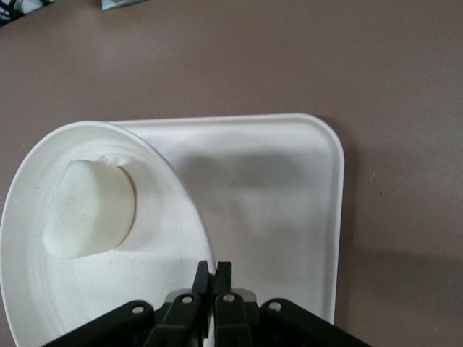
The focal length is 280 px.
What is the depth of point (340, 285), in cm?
20.2
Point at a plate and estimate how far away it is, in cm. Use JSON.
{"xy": [145, 253], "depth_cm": 20.0}
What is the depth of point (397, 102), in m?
0.18
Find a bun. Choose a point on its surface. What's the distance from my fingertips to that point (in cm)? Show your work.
Where the fingertips would meet: at (214, 276), depth: about 16.4 cm
Bun: at (90, 210), depth: about 16.6 cm
Forward = object depth - fingertip depth = 16.6 - 16.4 = 0.2 cm
Right of the fingertips: about -7.4 cm
Down from the fingertips: about -3.9 cm
Total distance = sqrt(forward^2 + right^2 + down^2) = sqrt(0.2^2 + (-7.4)^2 + (-3.9)^2) = 8.4 cm
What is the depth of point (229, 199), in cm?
24.1
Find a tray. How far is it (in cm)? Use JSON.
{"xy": [275, 188], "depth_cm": 22.1}
